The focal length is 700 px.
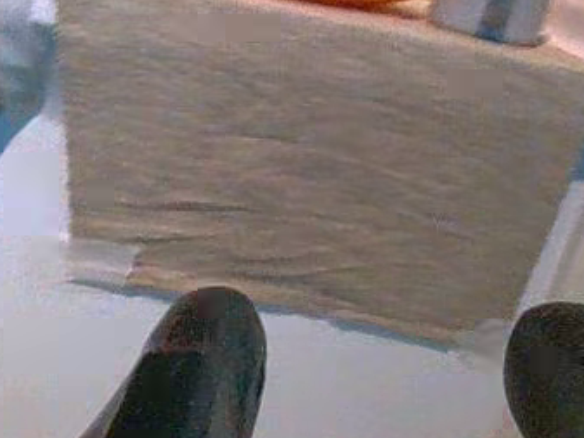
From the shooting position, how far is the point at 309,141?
1.458 feet

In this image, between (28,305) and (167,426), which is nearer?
(167,426)

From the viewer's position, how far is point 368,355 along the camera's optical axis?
1.720ft

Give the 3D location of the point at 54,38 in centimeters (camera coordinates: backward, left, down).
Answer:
(-42.9, 13.7, -10.4)

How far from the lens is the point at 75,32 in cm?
42.3

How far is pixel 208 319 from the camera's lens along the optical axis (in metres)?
0.089

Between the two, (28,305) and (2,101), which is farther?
(28,305)

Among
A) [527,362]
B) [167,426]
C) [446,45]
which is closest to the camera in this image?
[167,426]

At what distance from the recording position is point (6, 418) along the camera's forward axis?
0.579 m

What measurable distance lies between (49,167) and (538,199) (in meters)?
0.321

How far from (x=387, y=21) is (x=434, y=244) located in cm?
14.6

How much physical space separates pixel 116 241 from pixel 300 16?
0.198m

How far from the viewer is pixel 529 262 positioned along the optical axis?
47.3 cm

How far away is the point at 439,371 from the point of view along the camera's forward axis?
52.4cm

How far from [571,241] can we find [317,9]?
0.741 ft

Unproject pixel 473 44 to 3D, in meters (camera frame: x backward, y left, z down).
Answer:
(-0.418, -0.107, -0.103)

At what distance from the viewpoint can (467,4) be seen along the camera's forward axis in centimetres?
44.6

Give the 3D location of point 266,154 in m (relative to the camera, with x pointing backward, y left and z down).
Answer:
(-0.451, 0.016, -0.040)

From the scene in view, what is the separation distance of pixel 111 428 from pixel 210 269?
0.433m

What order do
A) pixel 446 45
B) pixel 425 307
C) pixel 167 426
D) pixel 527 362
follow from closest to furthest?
1. pixel 167 426
2. pixel 527 362
3. pixel 446 45
4. pixel 425 307

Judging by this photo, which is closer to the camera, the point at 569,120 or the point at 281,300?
the point at 569,120

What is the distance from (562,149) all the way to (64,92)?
307mm

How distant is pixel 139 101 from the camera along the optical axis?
0.440 m
